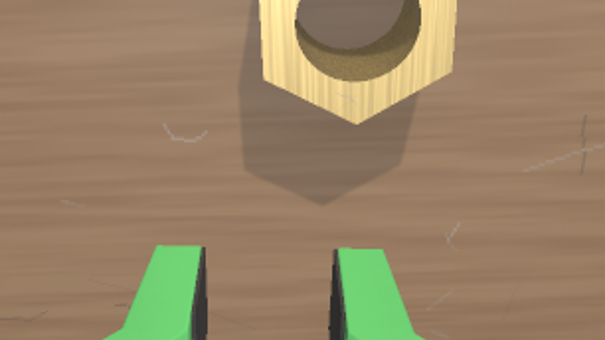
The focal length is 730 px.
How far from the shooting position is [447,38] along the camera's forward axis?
147 mm

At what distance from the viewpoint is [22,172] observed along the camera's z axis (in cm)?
18.1

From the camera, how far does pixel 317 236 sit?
193mm

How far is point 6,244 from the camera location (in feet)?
0.626

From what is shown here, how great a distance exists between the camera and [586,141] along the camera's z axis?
18.2 centimetres

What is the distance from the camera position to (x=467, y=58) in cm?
17.0

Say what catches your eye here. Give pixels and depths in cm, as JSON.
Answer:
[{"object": "nut", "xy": [388, 56], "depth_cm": 15.6}]

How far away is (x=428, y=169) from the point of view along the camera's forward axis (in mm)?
184
